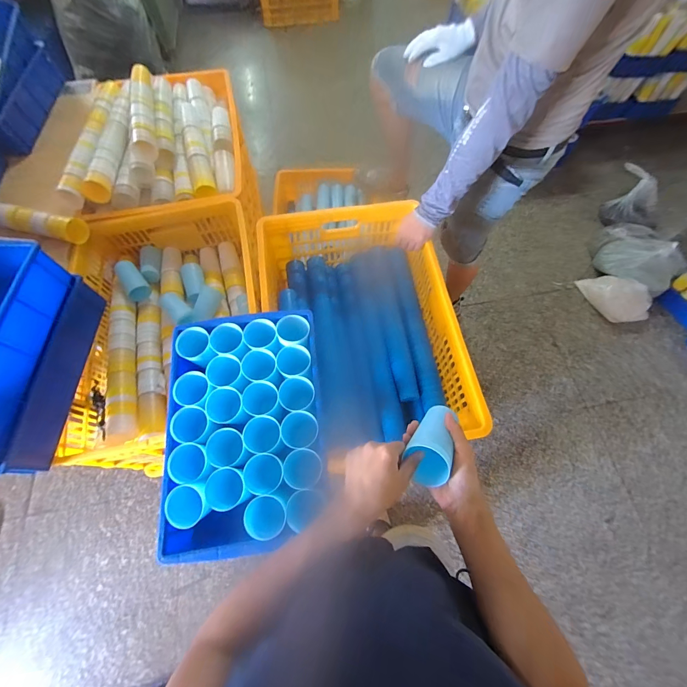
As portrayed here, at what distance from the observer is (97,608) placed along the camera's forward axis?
42.85 inches

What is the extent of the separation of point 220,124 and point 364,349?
809 mm

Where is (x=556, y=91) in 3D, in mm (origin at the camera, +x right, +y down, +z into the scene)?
(422, -500, 644)

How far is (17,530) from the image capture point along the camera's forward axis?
1.199 metres

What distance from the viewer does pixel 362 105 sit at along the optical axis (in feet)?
6.247

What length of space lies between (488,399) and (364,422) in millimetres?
813

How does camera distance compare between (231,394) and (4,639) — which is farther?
(4,639)

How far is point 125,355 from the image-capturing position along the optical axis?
807mm

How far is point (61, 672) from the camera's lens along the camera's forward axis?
1017mm

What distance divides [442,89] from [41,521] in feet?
6.450

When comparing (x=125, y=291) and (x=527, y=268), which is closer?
(x=125, y=291)

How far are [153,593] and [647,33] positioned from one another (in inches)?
119.73

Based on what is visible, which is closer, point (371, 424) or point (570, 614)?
point (371, 424)

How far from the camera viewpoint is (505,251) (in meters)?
1.675

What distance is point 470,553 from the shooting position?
394 millimetres

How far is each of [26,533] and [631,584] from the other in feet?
7.174

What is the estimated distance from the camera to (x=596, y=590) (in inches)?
44.34

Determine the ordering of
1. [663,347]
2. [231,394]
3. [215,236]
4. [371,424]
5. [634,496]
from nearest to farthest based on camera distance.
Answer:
[231,394] → [371,424] → [215,236] → [634,496] → [663,347]

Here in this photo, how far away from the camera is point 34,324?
57.1 cm

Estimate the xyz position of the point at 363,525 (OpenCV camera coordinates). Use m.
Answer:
(0.023, 0.211, 0.376)

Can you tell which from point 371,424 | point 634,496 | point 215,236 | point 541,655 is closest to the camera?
point 541,655

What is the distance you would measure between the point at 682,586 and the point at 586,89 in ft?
5.133

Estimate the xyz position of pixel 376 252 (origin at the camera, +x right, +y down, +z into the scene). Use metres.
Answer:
(0.104, -0.287, 1.021)
